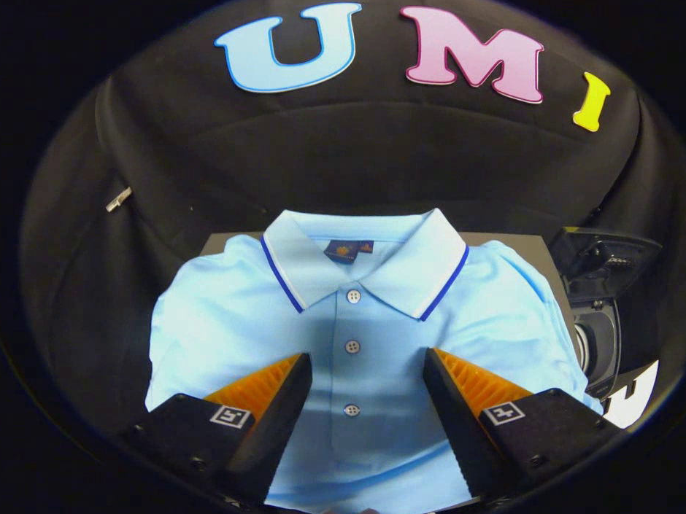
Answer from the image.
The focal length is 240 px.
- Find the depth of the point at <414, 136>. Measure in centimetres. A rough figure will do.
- 51 cm
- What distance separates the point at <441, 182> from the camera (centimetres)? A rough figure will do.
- 62 cm
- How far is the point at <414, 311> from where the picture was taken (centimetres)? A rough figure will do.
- 15 cm
